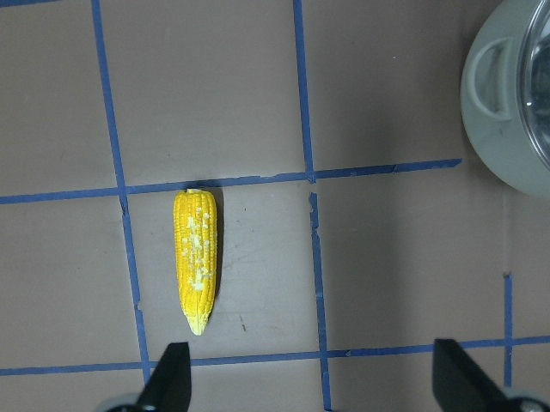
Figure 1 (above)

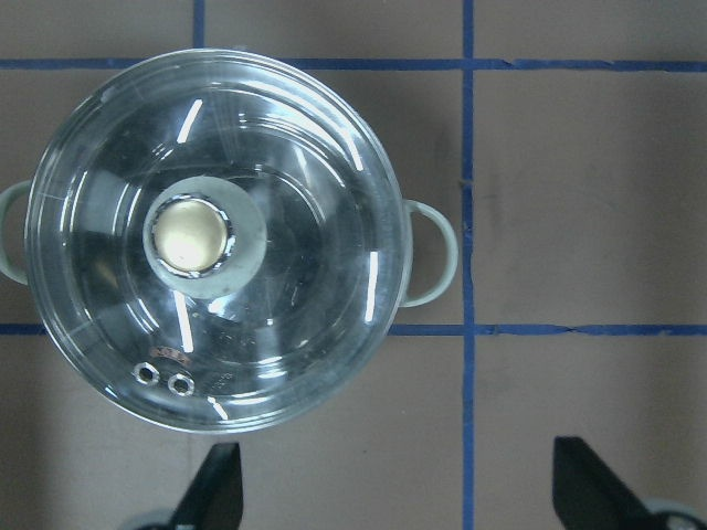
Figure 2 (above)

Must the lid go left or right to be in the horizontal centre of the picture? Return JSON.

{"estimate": "right"}

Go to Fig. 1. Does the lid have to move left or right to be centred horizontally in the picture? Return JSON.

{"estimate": "left"}

